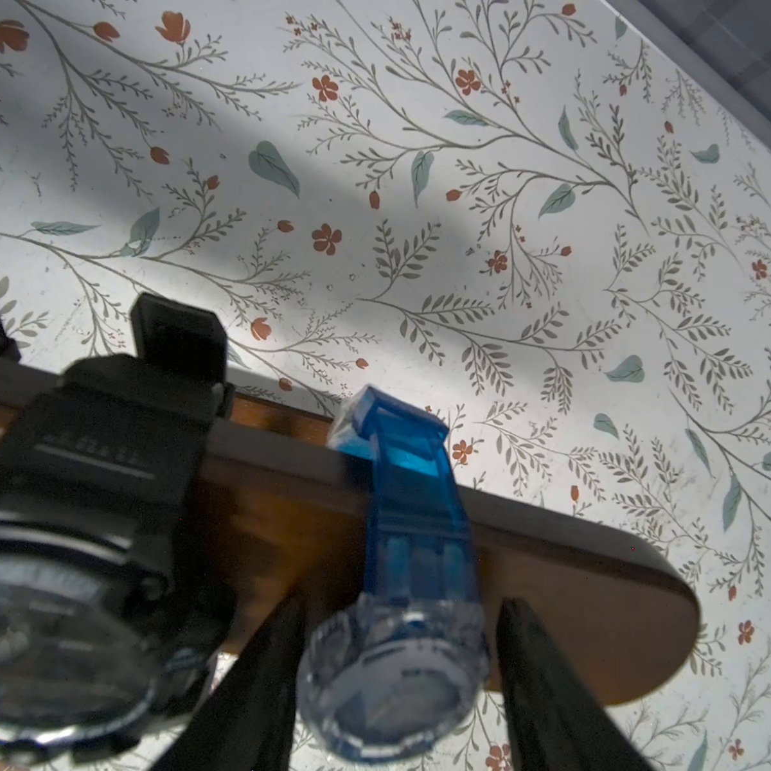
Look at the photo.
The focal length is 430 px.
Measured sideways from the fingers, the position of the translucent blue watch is 3 millimetres left.
